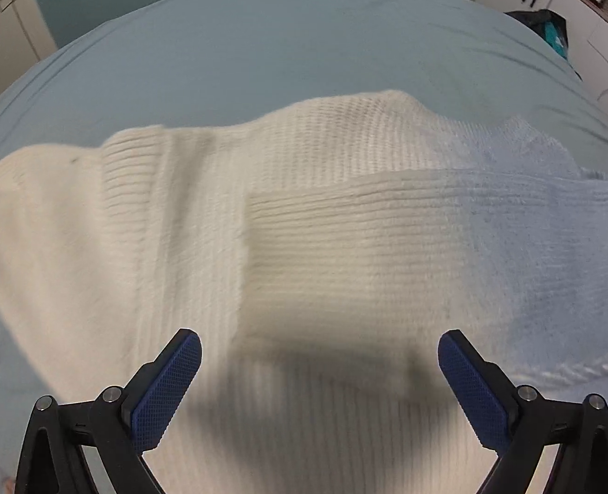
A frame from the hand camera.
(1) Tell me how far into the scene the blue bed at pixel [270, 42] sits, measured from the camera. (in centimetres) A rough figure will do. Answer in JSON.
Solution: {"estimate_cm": 29}
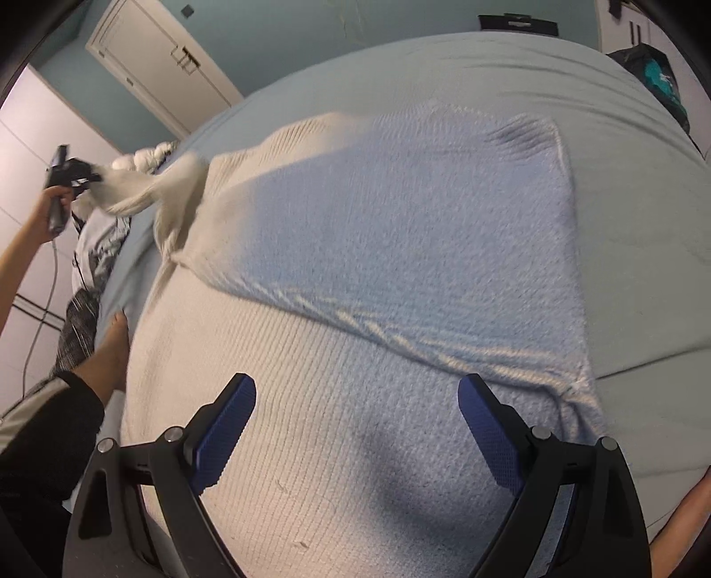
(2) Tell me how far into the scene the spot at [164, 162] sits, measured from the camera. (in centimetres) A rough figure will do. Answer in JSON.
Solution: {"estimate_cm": 73}
